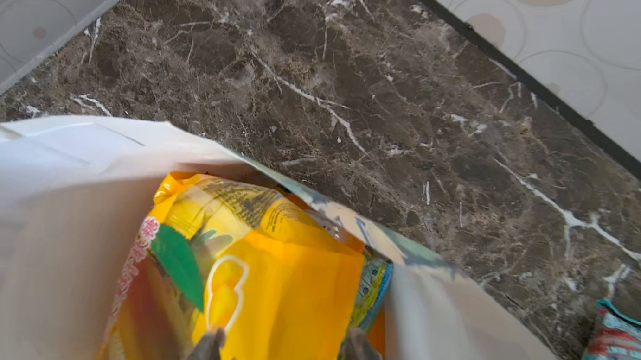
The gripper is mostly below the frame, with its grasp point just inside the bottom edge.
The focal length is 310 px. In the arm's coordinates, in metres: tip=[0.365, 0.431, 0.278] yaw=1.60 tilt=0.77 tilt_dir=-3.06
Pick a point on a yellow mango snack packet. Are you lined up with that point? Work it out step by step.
Yellow mango snack packet: at (285, 277)
Where the gripper would land, going straight down: (283, 329)
Error right in the image ≈ 0.001 m
Error up in the image ≈ 0.019 m
Image right, in the arm's axes = (cos(yaw), sin(yaw)) = (cos(1.60), sin(1.60)) = (-0.029, 1.000)
Image up, in the arm's axes = (-sin(yaw), cos(yaw)) = (-1.000, -0.029)
Move = error right × image right + error up × image up = 0.001 × (-0.029, 1.000) + 0.019 × (-1.000, -0.029) = (-0.019, 0.000) m
New position = tip + move = (0.365, 0.431) + (-0.019, 0.000) = (0.346, 0.431) m
Length of the move = √((-0.019)² + 0.000²) = 0.019 m
Lined up (within 0.02 m)? 0.019 < 0.02, so yes
